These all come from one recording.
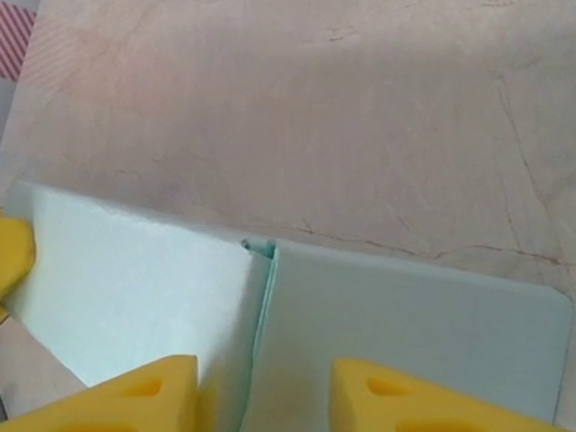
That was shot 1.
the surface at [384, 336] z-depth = 11.5 centimeters
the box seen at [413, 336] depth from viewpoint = 12.1 centimeters
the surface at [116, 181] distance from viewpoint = 38.1 centimeters
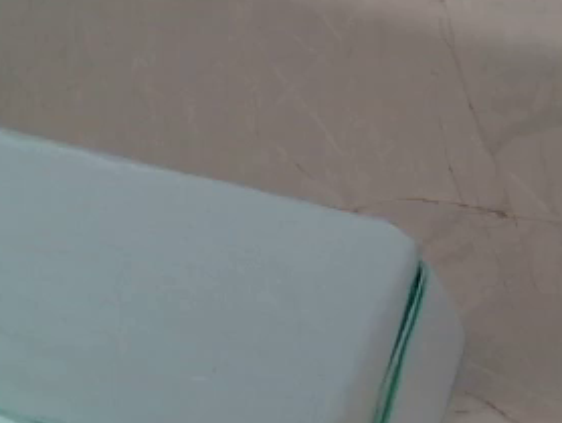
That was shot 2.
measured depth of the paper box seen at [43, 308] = 9.5 centimeters
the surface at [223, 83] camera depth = 22.0 centimeters
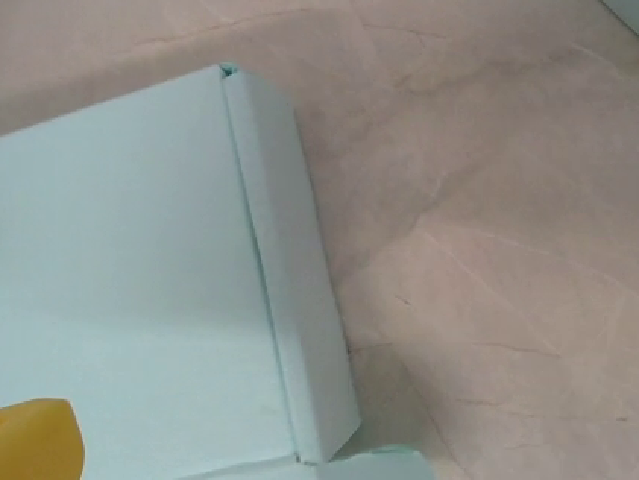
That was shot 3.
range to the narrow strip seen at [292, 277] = 15.2 centimeters
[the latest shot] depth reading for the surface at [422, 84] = 18.0 centimeters
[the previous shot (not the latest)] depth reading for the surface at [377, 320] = 9.0 centimeters
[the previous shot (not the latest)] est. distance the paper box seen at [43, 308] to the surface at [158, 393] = 1.9 centimeters
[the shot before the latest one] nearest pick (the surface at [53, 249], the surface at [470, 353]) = the surface at [53, 249]
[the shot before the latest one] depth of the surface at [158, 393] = 8.6 centimeters
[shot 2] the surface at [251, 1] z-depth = 22.3 centimeters
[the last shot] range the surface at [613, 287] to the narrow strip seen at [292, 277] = 9.0 centimeters
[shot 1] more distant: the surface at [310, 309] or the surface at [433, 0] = the surface at [433, 0]
